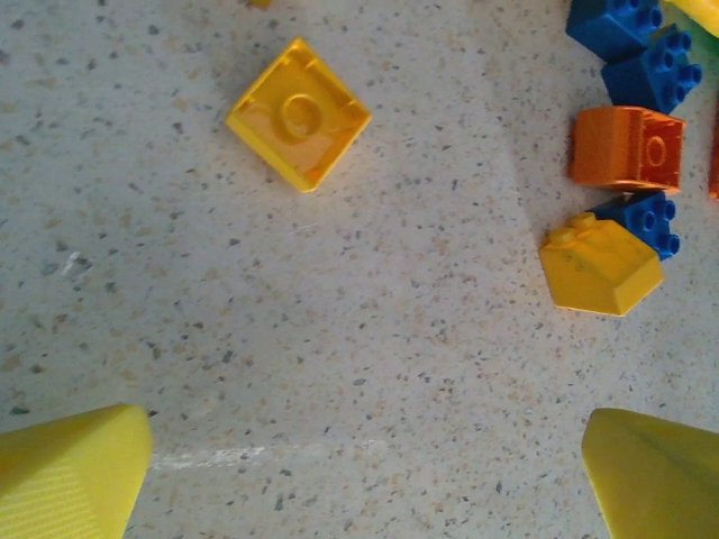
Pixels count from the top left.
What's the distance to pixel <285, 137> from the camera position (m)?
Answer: 0.126 m
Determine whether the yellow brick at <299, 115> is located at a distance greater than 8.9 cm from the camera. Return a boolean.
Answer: true
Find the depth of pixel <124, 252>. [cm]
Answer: 11.9 cm
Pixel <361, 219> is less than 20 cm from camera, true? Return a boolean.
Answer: true
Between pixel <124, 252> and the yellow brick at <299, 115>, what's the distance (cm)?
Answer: 6.2 cm
